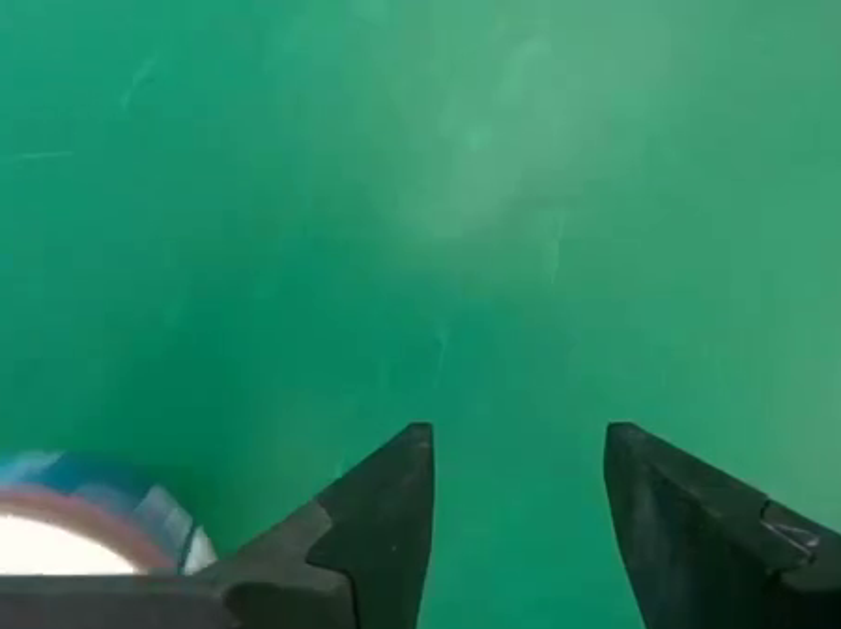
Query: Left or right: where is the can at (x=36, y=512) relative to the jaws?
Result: left
